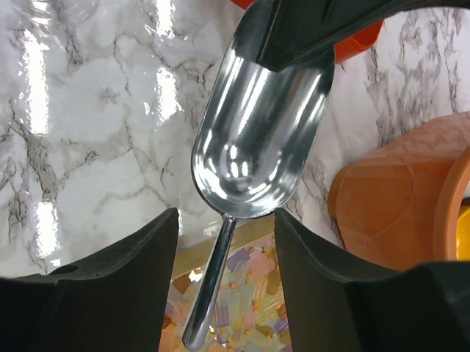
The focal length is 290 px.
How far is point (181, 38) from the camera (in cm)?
29.7
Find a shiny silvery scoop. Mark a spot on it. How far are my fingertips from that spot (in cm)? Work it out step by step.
Where the fingertips would meet: pixel (225, 215), depth ≈ 14.9 cm
Shiny silvery scoop: pixel (263, 116), depth ≈ 15.0 cm
Forward = object depth - fingertip depth = 15.0 - 14.9 = 0.1 cm
Right of the fingertips ≈ 2.0 cm
Down from the fingertips ≈ -5.1 cm
Total distance = sqrt(forward^2 + right^2 + down^2) = sqrt(0.1^2 + 2.0^2 + (-5.1)^2) = 5.5 cm
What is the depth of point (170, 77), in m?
0.294
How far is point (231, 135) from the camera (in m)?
0.146
